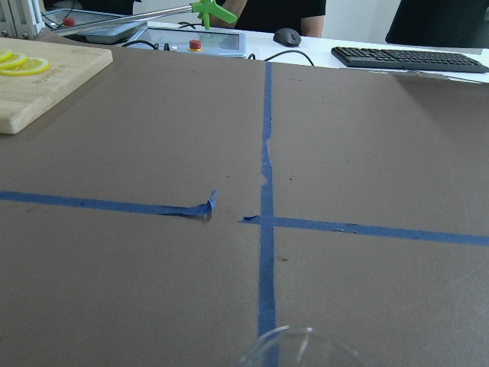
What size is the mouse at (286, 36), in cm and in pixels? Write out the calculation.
Physical span ≈ 8.4 cm
Endpoints: (276, 32), (300, 42)
Span in the image = √((300 − 276)² + (42 − 32)²) = 26 px
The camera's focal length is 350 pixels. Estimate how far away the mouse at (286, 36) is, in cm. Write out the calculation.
Distance from the camera = focal length × physical span / span in the image = 350 × 8.4 / 26 = 113.1 cm
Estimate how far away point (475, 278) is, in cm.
23.5
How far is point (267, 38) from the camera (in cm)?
113.5
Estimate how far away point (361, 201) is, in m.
0.295
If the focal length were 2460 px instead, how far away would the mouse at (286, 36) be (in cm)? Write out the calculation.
Distance from the camera = focal length × physical span / span in the image = 2460 × 8.4 / 26 = 794.8 cm
